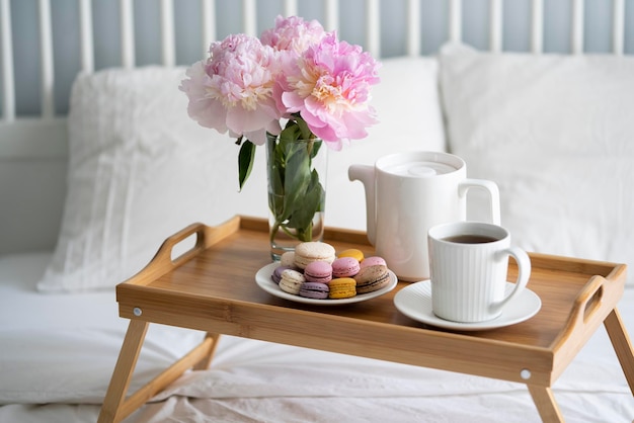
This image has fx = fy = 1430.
the white ribbed mug at (x=473, y=270) measured width (meters):
0.1
the white plate at (x=424, y=314) vs the glass vase at (x=295, y=191) (larger):
white plate
distance camera to the white ribbed mug at (x=473, y=270) (meters):
1.6
camera range to the white pillow at (x=195, y=167) (meters):
2.3
the white teapot at (x=415, y=204) width, estimated (meters):
0.2
